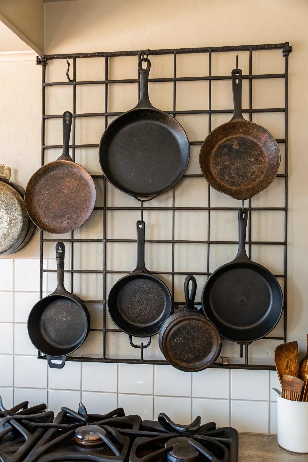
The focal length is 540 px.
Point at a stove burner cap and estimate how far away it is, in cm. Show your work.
Position in the image: (89, 435)
Edge pixels: (74, 437), (106, 434)
Span in pixels = sqrt((106 - 74)^2 + (437 - 434)^2) = 32 px
Actual span: about 8.4 cm
Depth = focal length * actual span / span in pixels = 540 * 8.4 / 32 = 141.8 cm
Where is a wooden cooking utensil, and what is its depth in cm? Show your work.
Position in the image: (287, 360)
Edge pixels: (281, 386), (288, 342)
Span in pixels = sqrt((288 - 281)^2 + (386 - 342)^2) = 45 px
Actual span: about 12.3 cm
Depth = focal length * actual span / span in pixels = 540 * 12.3 / 45 = 147.6 cm
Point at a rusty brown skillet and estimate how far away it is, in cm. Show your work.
Position in the image: (239, 153)
Edge pixels: (235, 69), (242, 198)
Span in pixels = sqrt((242 - 235)^2 + (198 - 69)^2) = 129 px
Actual span: about 37.0 cm
Depth = focal length * actual span / span in pixels = 540 * 37.0 / 129 = 154.9 cm
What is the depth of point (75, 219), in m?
1.599
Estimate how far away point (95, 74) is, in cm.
163.8
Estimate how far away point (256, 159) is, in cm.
154.7
